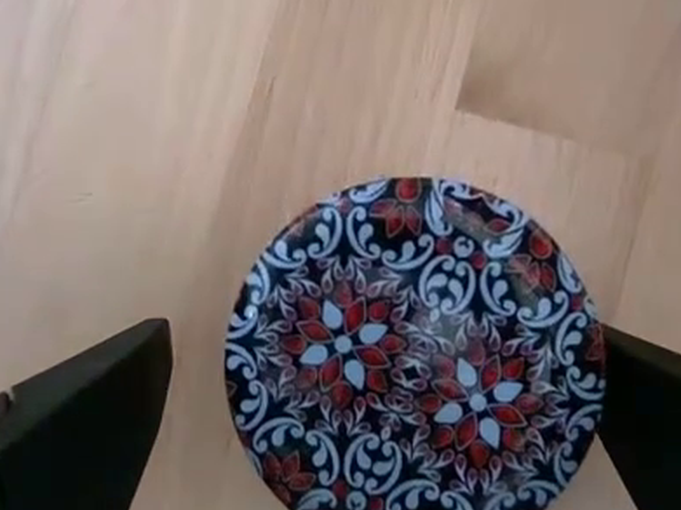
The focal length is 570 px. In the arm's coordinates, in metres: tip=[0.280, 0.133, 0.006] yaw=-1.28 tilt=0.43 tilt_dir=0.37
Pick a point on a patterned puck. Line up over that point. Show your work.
Patterned puck: pixel (417, 342)
Spot straight below the gripper: (382, 348)
Offset right in the picture: about 0.005 m
Offset up in the picture: about 0.003 m
Picture right, in the arm's axes = (cos(yaw), sin(yaw)) = (cos(-1.28), sin(-1.28)) = (0.287, -0.958)
Picture up, in the arm's axes = (-sin(yaw), cos(yaw)) = (0.958, 0.287)
Move = offset right * picture right + offset up * picture up = 0.005 * (0.287, -0.958) + 0.003 * (0.958, 0.287) = (0.004, -0.004) m
Goal = tip + move = (0.280, 0.133) + (0.004, -0.004) = (0.284, 0.129) m
Distance to move = sqrt(0.004^2 + (-0.004)^2) = 0.006 m
Lined up already (within 0.02 m)? 0.006 < 0.02, so yes
